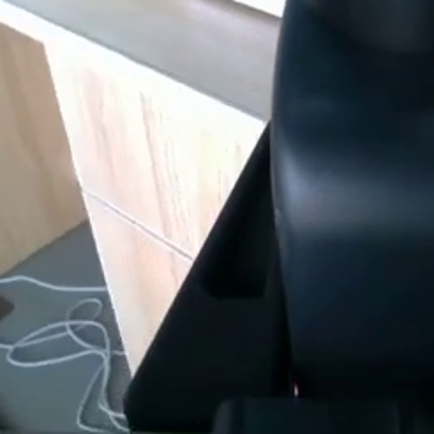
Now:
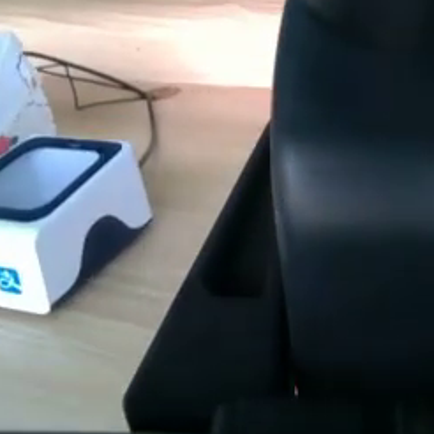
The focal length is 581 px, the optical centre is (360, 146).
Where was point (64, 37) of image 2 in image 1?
out of view
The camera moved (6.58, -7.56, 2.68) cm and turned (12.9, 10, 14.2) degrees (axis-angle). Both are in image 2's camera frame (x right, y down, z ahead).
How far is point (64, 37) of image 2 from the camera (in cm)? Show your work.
Same point in image 1: out of view, so can't triangulate
Depth by eye ≈ 79.1 cm
